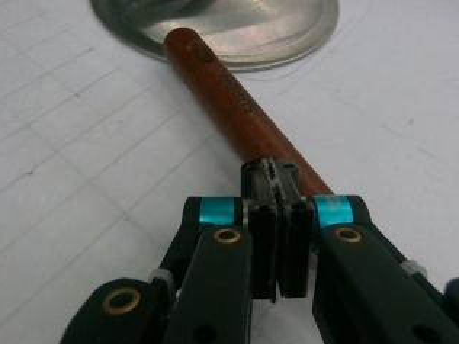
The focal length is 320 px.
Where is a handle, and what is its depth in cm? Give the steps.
Location: (230, 93)
Edges: (225, 134), (258, 106)
Apparent size = √((258 - 225)² + (134 - 106)²) = 43 px
Real size ≈ 1.5 cm
Depth = focal length × real size / apparent size = 320 × 1.5 / 43 = 11.2 cm
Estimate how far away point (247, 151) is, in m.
0.101
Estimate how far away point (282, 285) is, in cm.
7.8
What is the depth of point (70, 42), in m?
0.153
